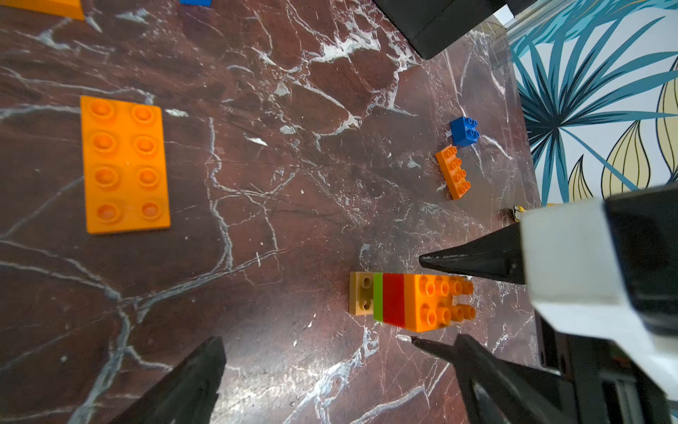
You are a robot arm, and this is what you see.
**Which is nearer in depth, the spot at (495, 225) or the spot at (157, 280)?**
It looks like the spot at (157, 280) is nearer.

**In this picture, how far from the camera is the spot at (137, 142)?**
Looks like 12.3 cm.

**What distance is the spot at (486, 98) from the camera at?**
I'd estimate 45.5 cm.

